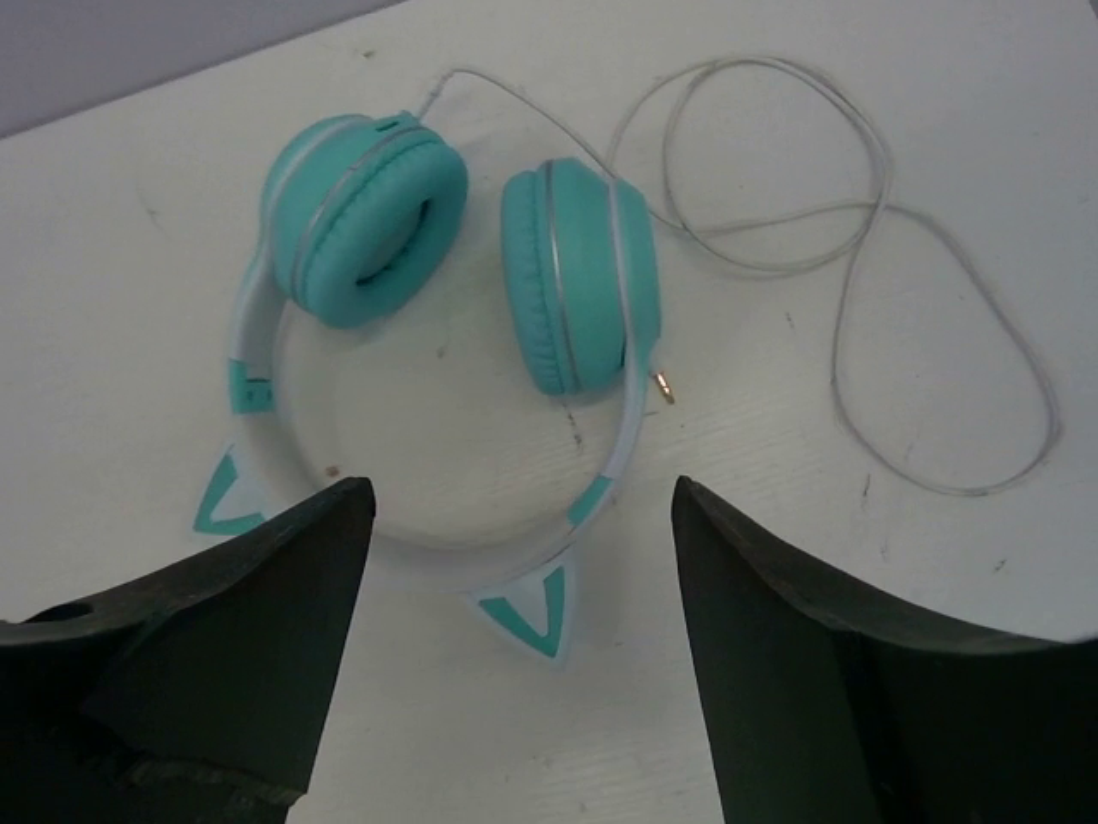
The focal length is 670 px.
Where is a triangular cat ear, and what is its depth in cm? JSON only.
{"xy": [230, 507], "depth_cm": 28.3}
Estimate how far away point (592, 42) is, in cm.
32.0
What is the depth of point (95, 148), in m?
0.337
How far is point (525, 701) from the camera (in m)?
0.287
